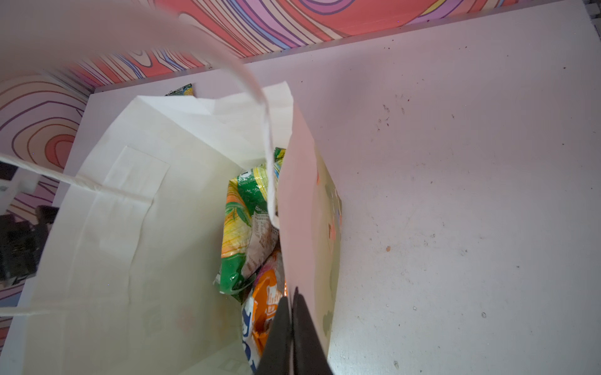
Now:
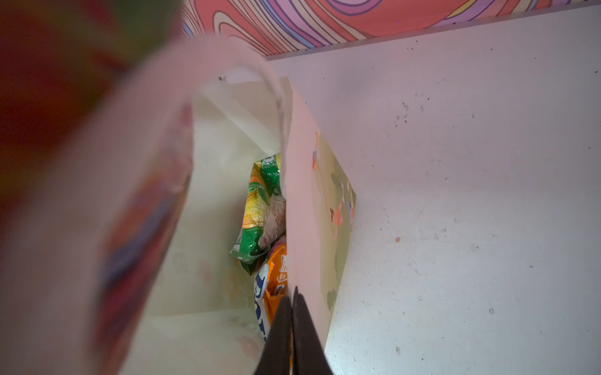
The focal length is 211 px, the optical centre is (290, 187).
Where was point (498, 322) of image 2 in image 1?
[491, 325]
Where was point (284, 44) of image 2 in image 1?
[257, 46]
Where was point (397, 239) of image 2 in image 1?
[388, 248]
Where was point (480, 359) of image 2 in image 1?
[476, 365]
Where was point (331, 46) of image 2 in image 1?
[306, 47]
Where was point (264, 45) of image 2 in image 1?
[236, 48]
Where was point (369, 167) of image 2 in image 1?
[355, 174]
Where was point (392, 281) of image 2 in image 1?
[385, 292]
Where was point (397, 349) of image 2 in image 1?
[395, 363]
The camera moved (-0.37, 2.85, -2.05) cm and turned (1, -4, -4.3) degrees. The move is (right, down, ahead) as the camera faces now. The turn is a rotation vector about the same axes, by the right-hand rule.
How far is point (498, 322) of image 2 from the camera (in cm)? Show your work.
Match in image 1: (491, 325)
Lens distortion: small, but non-square pixels can throw off triangulation
Depth ~ 26.4 cm
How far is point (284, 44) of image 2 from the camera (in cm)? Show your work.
Match in image 1: (257, 46)
Lens distortion: small, but non-square pixels can throw off triangulation
Depth ~ 53.5 cm
